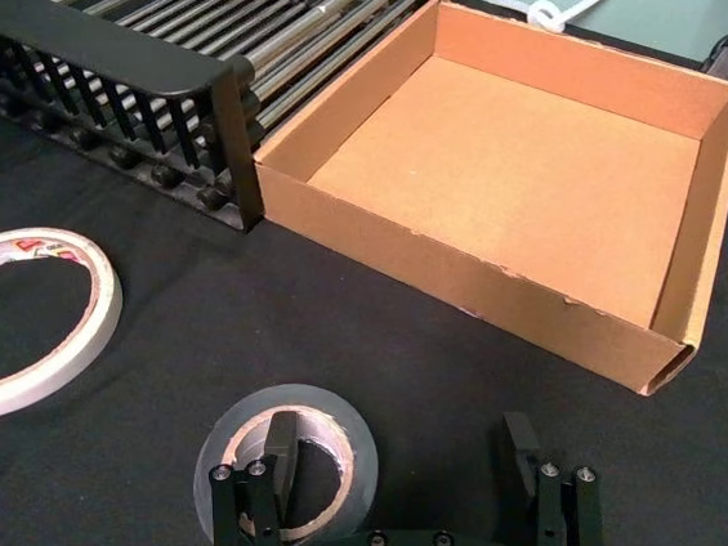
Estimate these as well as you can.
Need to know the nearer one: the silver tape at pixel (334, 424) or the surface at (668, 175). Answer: silver tape at pixel (334, 424)
